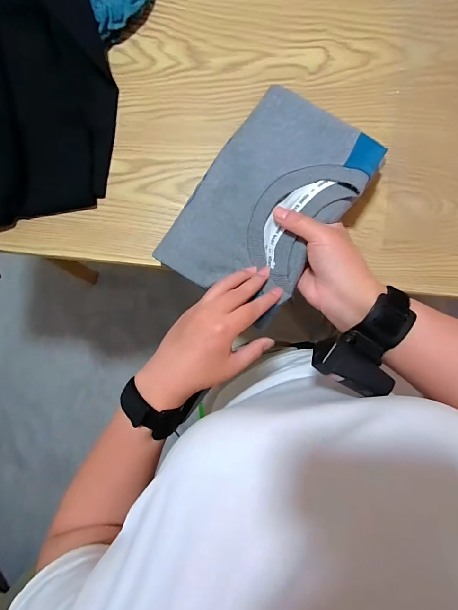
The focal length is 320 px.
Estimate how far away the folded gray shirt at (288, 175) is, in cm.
33.5
